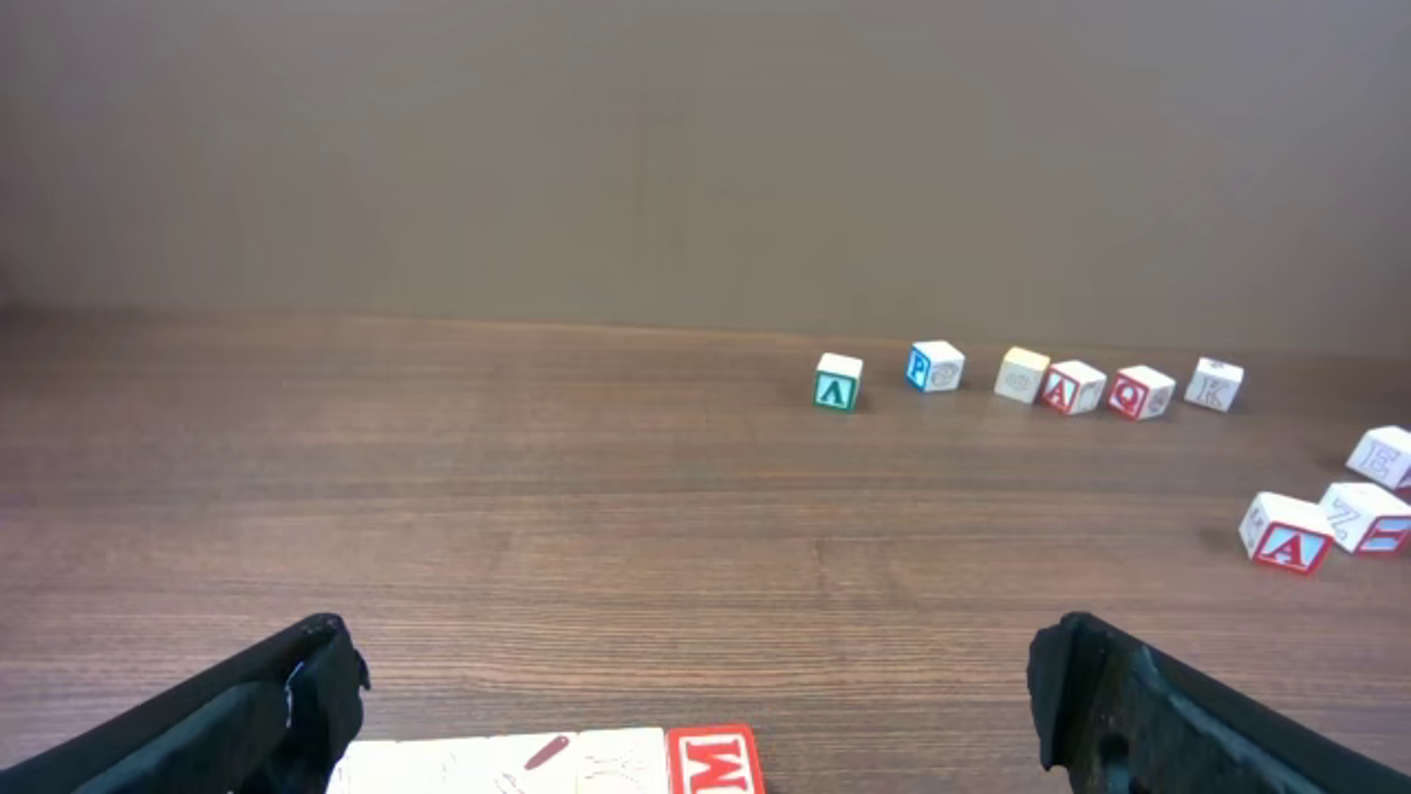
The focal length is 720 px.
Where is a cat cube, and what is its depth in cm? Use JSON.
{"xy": [1286, 532], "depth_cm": 38.2}
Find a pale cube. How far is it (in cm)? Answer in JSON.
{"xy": [1218, 378], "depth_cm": 54.5}
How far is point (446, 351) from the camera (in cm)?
54.9
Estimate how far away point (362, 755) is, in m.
0.23
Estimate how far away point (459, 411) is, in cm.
47.6
